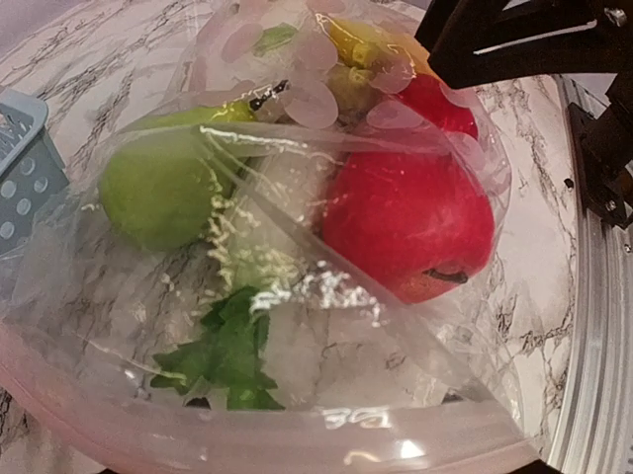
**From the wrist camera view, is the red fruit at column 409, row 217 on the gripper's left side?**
no

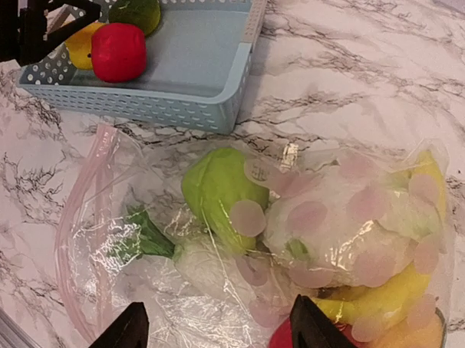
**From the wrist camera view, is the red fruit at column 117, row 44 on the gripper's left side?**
yes

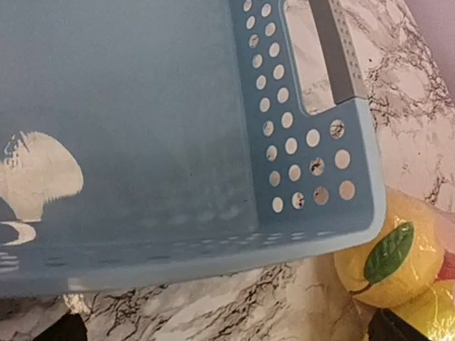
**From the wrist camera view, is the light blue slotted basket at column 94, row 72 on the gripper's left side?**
yes

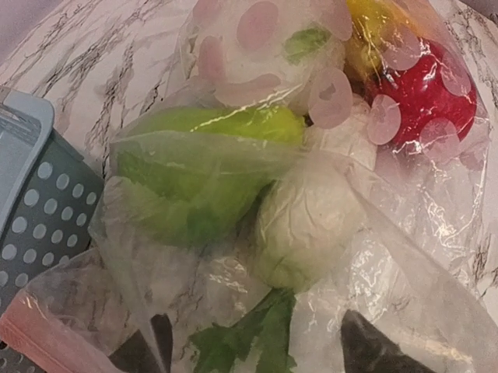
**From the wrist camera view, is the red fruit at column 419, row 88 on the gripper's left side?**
no

